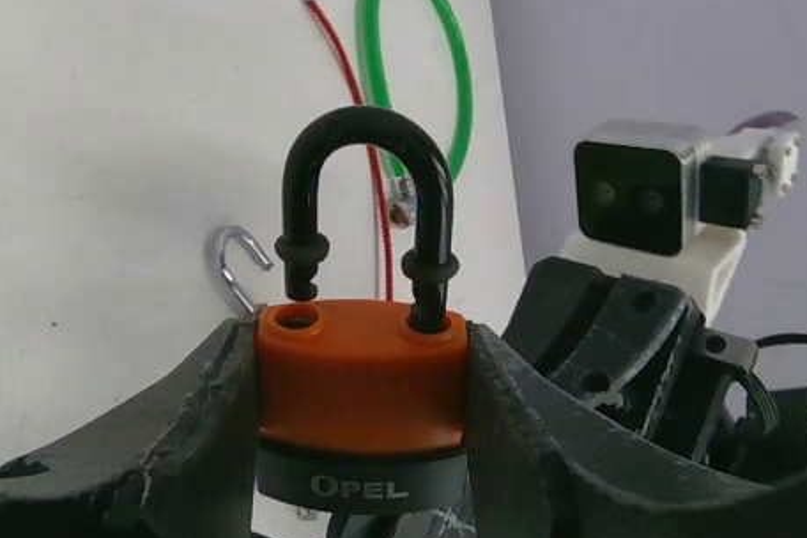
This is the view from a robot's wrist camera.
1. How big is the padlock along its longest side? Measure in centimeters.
7.6 cm.
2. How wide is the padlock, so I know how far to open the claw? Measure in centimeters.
3.6 cm.
